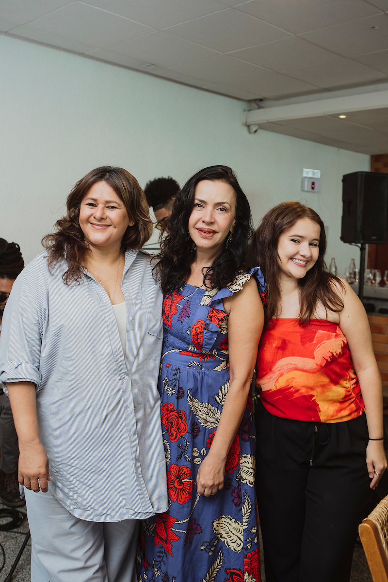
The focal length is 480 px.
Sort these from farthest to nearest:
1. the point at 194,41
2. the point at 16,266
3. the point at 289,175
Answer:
the point at 289,175 > the point at 194,41 > the point at 16,266

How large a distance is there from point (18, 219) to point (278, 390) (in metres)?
2.56

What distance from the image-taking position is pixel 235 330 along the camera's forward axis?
1.55 metres

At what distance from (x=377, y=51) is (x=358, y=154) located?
3.61 m

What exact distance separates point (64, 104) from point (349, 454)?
125 inches

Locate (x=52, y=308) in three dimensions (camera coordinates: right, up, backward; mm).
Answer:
(-429, -52, -1453)

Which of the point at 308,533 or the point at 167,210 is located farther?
the point at 167,210

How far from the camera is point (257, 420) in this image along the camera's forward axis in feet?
5.67

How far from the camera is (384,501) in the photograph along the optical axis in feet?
3.76

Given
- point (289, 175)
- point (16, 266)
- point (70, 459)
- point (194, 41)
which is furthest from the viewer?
point (289, 175)

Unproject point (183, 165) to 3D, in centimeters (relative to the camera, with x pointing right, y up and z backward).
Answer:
(-10, 118, -450)

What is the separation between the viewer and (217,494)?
161 centimetres

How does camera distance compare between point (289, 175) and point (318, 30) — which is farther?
point (289, 175)

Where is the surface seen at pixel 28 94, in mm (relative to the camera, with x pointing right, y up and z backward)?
(-1173, 1397, -3402)

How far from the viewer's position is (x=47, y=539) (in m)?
1.53

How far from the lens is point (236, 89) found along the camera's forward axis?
4.54 meters

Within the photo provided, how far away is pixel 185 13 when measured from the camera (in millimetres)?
2938

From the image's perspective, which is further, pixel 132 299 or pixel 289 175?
pixel 289 175

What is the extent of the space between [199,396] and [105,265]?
0.54 meters

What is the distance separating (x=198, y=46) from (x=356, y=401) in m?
2.87

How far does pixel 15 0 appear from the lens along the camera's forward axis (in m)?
2.80

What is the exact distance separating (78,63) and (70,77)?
0.14m

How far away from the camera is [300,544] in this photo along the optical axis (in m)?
1.66
